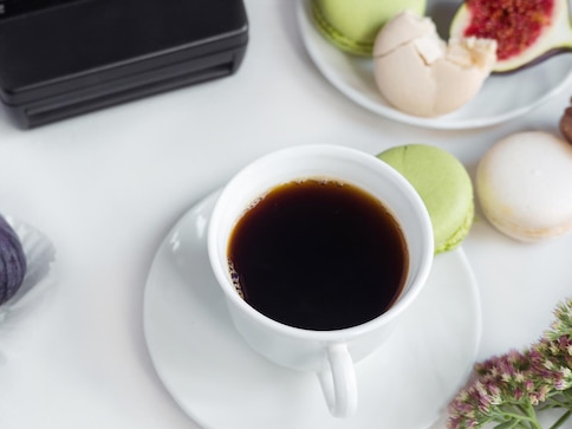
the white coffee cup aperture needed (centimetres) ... 9.0
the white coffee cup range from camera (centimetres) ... 56.6
